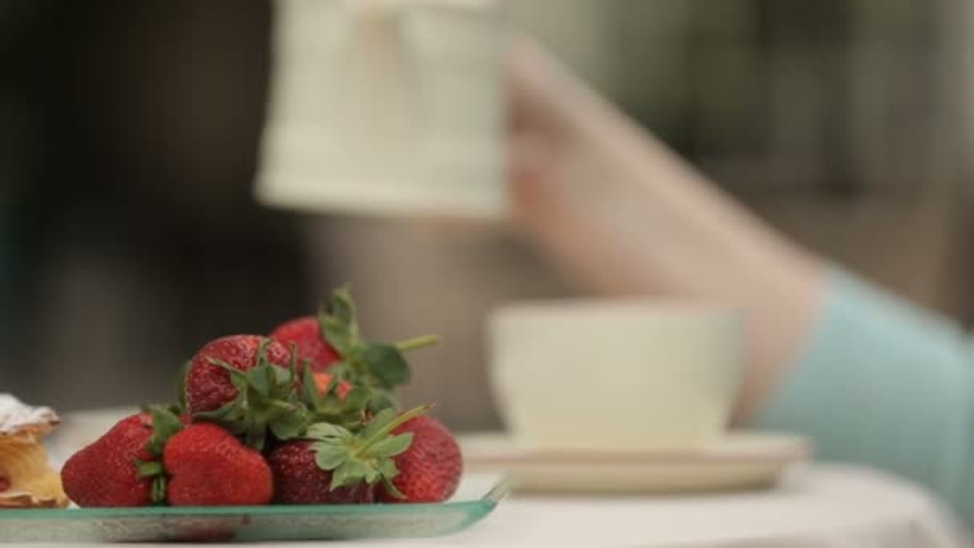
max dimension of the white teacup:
10.4 cm.
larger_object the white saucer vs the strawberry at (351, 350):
The white saucer.
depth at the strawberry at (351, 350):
88.9 cm.
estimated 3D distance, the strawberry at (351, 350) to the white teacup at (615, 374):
17.6 cm.
